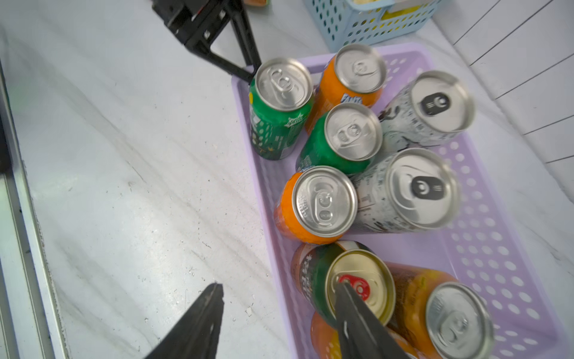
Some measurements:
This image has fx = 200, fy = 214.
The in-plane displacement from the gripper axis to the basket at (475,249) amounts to 25.1 cm to the right and 10.3 cm down.
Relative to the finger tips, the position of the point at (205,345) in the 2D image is lower.
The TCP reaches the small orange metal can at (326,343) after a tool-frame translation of 3.8 cm to the right, 10.1 cm down and 3.1 cm forward.
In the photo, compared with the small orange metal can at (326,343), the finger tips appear higher.
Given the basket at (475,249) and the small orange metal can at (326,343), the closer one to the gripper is the small orange metal can.
